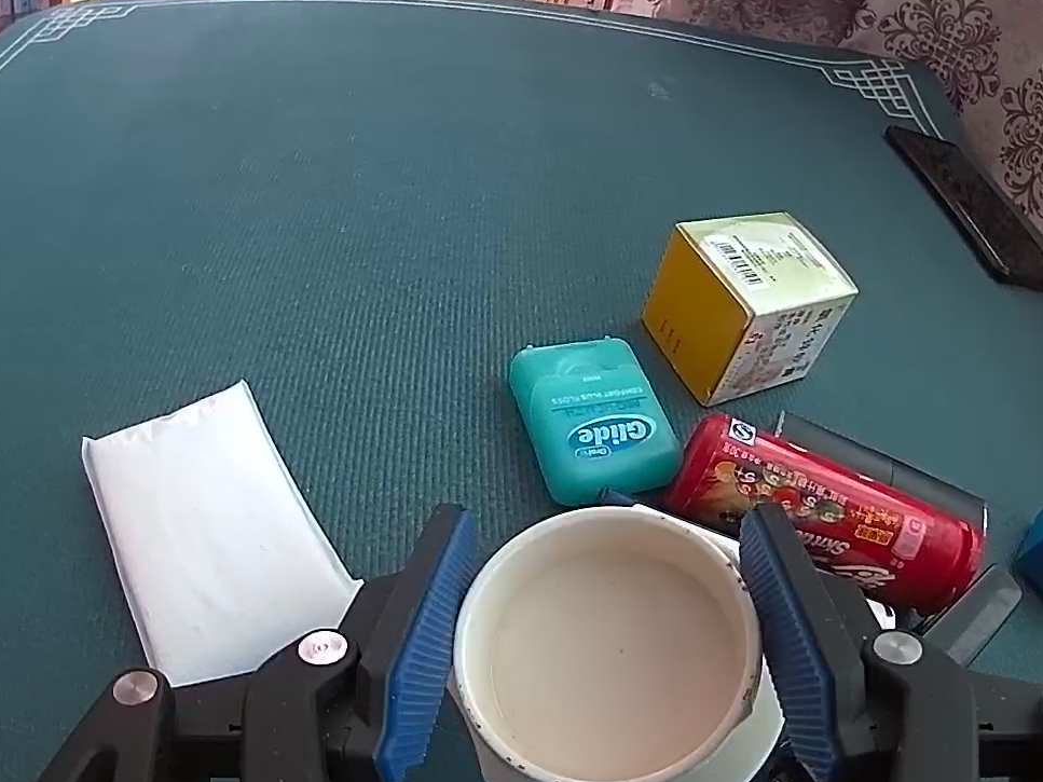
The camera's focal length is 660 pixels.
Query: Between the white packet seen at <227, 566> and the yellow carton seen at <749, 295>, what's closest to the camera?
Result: the white packet
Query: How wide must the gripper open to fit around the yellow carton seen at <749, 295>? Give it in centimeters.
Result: ~6.7 centimeters
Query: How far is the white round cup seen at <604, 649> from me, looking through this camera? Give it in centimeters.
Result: ~10.3 centimeters
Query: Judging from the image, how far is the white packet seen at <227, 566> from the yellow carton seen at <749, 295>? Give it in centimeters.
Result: ~15.9 centimeters
